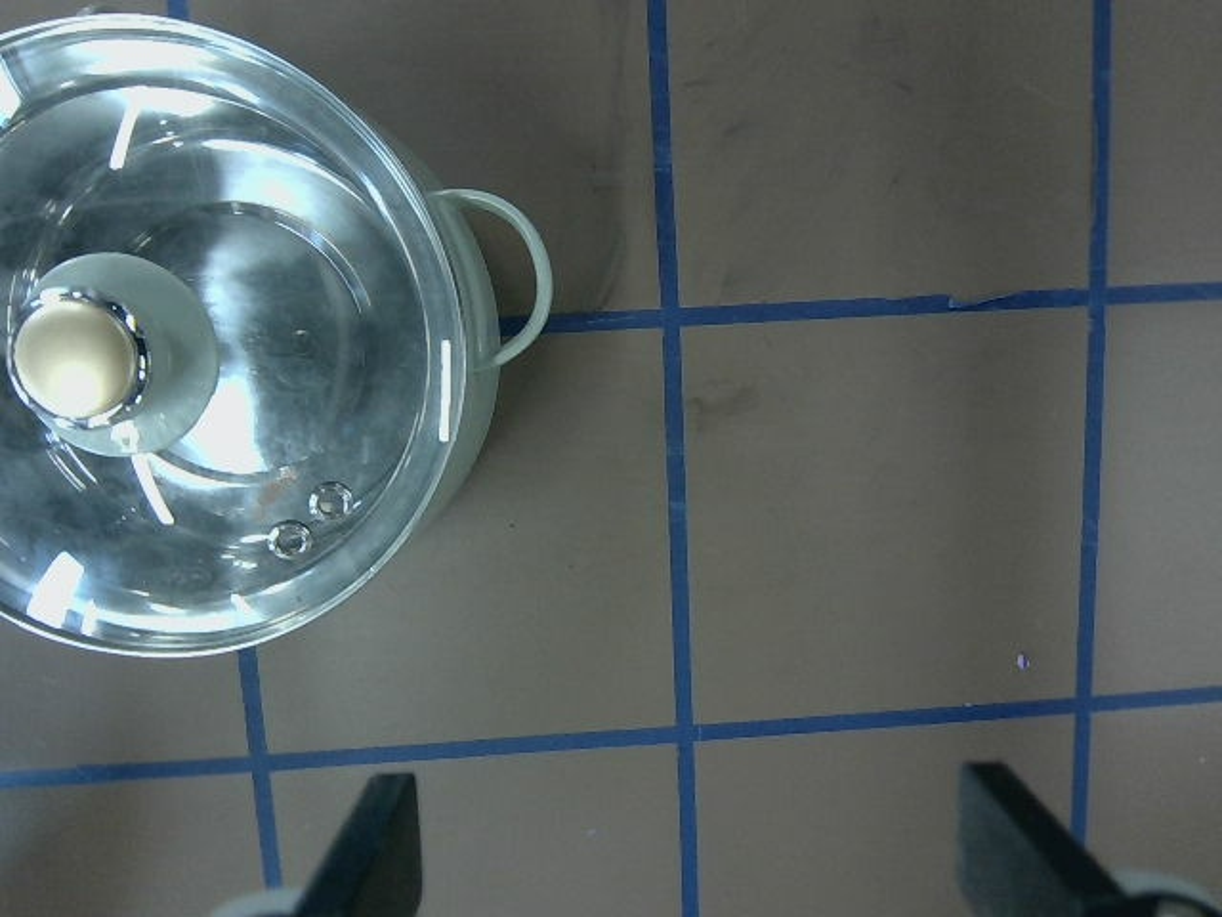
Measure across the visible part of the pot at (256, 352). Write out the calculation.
Actual size ≈ 21.7 cm
Opposite edges: (275, 58), (275, 635)
Size in the image = 635 − 58 = 577 px
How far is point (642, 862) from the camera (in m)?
0.521
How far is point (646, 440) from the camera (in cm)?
48.3
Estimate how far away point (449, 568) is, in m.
0.489
